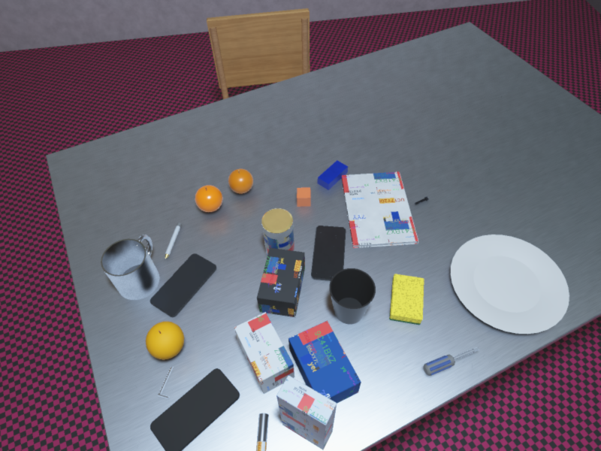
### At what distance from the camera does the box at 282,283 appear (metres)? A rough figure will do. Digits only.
0.92

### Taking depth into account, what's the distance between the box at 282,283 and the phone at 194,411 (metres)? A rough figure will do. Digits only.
0.29

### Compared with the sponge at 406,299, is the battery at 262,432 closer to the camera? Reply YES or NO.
YES

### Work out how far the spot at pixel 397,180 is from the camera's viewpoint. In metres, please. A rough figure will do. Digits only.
1.15

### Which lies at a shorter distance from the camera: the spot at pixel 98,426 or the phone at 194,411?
phone at 194,411

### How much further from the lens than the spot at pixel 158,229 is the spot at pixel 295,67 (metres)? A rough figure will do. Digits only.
0.95

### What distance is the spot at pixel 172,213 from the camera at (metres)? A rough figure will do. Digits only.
1.12

